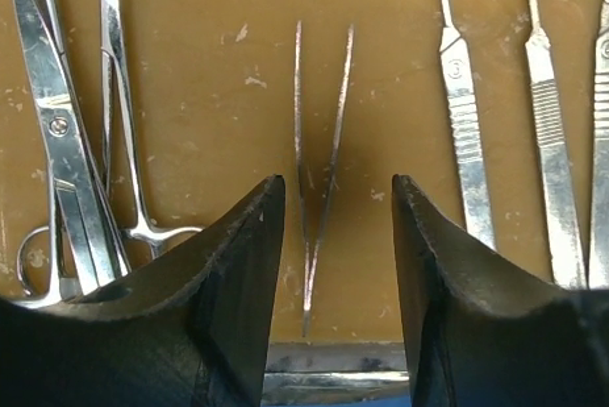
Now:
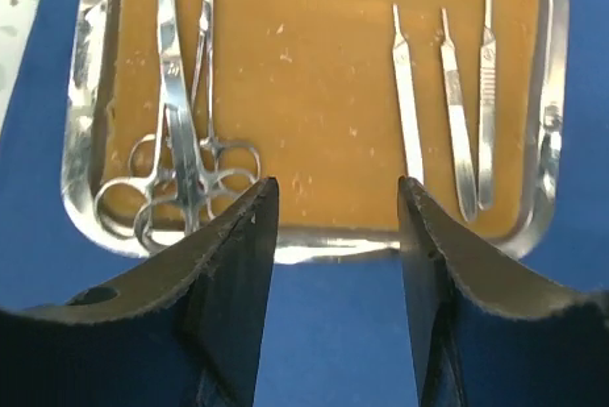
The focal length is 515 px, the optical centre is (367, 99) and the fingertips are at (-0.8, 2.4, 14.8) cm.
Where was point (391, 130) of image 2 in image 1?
[442, 189]
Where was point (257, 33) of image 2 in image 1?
[203, 43]
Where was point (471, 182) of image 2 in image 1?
[578, 266]
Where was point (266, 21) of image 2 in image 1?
[216, 21]
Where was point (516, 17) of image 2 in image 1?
out of view
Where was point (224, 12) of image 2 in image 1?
[142, 11]
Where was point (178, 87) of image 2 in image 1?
[71, 148]
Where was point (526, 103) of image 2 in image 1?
out of view
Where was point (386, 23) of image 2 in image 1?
[426, 7]
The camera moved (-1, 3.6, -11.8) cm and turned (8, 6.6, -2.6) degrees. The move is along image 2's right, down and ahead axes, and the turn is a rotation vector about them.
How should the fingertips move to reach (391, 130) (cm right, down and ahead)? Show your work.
Same point in image 1: (442, 189)
Lens distortion: small
Corrected for the turn = (442, 189) rotated by (-8, -6.6, 2.6) degrees = (378, 266)
Disparity in y = 266 - 130 = 136 px
Pixels from centre = 266 - 99 = 167 px
Depth = (focal length * move down - pixels from centre * move ahead) / disparity = (515 * 3.6 - 167 * (-11.8)) / 136 = (1854 - (-1970.6)) / 136 = 3824.6 / 136 = 28.1 cm
Right of the camera = (x - centre x) * depth / focal length = (391 - 367) * 28.1 / 515 = 1.3 cm
Down from the camera = (y - centre y) * depth / focal length = (130 - 99) * 28.1 / 515 = 1.7 cm
Offset = (right, down, depth) - fingertips = (1.3, 1.7, 28.1) - (-0.8, 2.4, 14.8) = (2.1, -0.7, 13.3) cm
Is that point where the fingertips would close? no
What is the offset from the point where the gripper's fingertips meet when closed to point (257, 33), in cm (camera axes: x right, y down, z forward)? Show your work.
Same point in image 1: (203, 43)
Lens distortion: small
Corrected for the turn = (203, 43) rotated by (-8, -6.6, 2.6) degrees = (137, 105)
Disparity in x = 137 - 257 = -120 px
Pixels from centre = 137 - 367 = -230 px
Depth = (focal length * move right - pixels from centre * move ahead) / disparity = (515 * (-1) - (-230) * (-11.8)) / (-120) = (-515 - 2714) / (-120) = -3229 / (-120) = 26.9 cm
Right of the camera = (x - centre x) * depth / focal length = (257 - 367) * 26.9 / 515 = -5.7 cm
Down from the camera = (y - centre y) * depth / focal length = (33 - 99) * 26.9 / 515 = -3.4 cm
Offset = (right, down, depth) - fingertips = (-5.7, -3.4, 26.9) - (-0.8, 2.4, 14.8) = (-4.9, -5.8, 12.1) cm
Is that point where the fingertips would close? no
